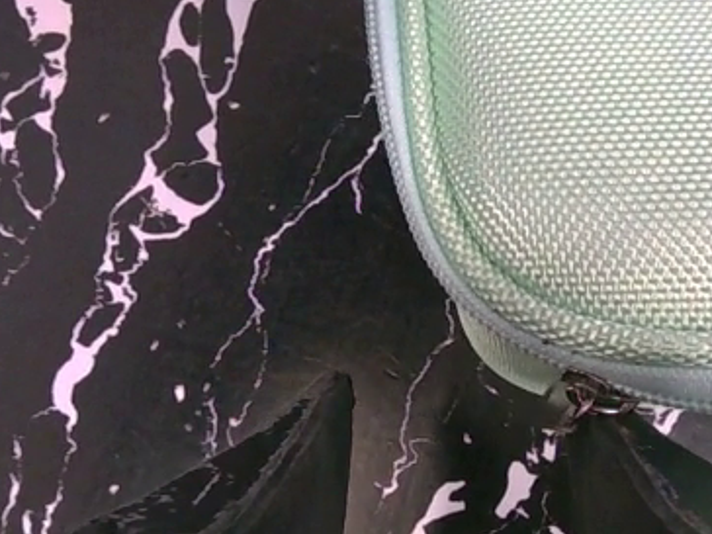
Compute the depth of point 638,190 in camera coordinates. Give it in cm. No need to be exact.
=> 11 centimeters from the camera.
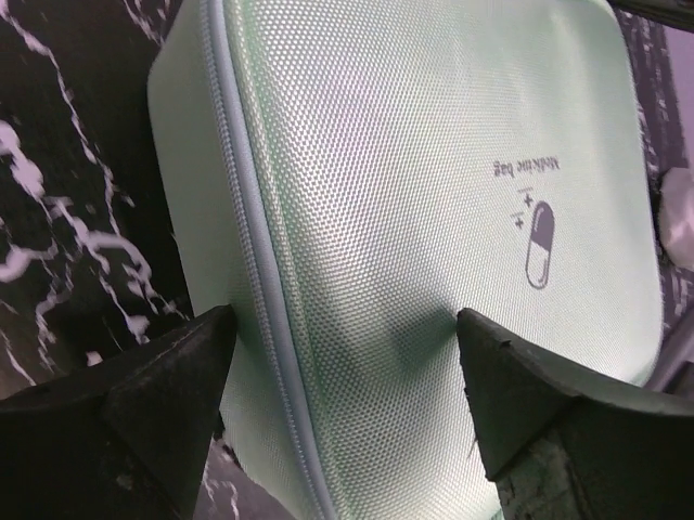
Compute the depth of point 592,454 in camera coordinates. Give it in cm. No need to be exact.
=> 7 centimeters from the camera.
